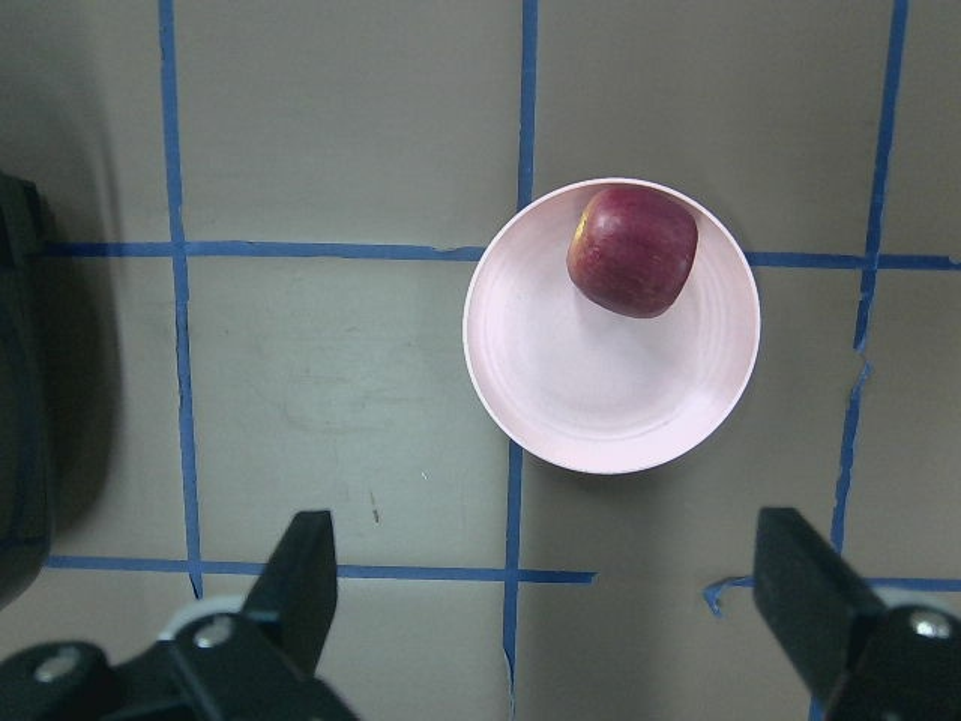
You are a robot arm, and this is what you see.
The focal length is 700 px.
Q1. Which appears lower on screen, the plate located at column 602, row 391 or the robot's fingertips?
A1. The robot's fingertips.

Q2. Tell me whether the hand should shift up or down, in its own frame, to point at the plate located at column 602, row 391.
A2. Down.

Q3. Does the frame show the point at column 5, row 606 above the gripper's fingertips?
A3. No.

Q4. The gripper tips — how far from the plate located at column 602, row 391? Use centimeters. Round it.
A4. ~34 centimeters.

